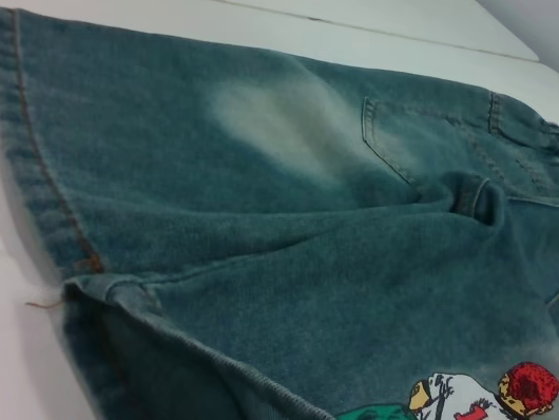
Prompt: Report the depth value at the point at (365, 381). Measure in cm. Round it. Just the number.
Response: 27

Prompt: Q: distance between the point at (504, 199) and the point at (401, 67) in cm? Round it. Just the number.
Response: 27

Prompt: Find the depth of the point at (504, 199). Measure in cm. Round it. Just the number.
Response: 36

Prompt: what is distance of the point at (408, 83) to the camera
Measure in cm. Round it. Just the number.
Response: 52

